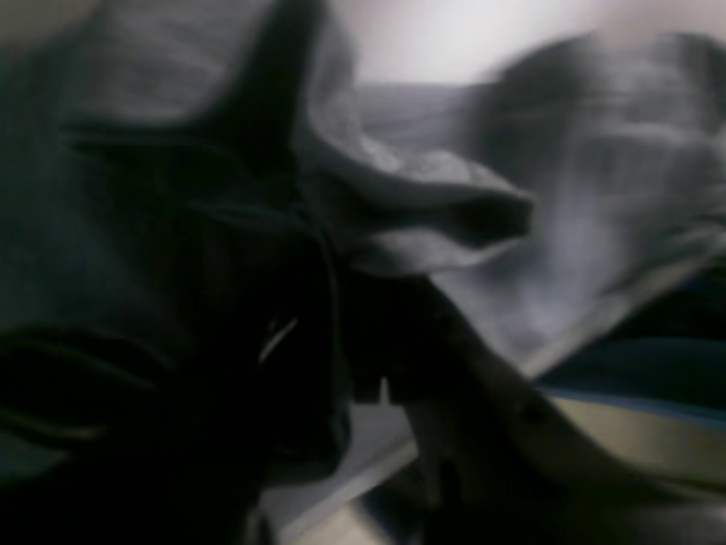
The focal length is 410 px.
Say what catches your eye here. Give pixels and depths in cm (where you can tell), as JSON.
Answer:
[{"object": "pale table", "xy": [439, 38], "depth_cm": 22.7}, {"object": "T-shirt", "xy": [394, 197]}]

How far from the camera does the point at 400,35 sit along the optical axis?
0.219 metres

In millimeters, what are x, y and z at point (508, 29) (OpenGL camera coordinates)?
(87, 145, -246)

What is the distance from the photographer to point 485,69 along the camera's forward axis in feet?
0.759

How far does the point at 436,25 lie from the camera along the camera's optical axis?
0.229 m

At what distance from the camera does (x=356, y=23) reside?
0.687ft

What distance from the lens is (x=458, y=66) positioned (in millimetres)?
227

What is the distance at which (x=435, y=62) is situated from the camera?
223mm

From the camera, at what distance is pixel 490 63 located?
0.764 ft

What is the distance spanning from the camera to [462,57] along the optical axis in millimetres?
228

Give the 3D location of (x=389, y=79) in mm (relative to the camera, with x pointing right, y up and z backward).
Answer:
(13, 98, -211)
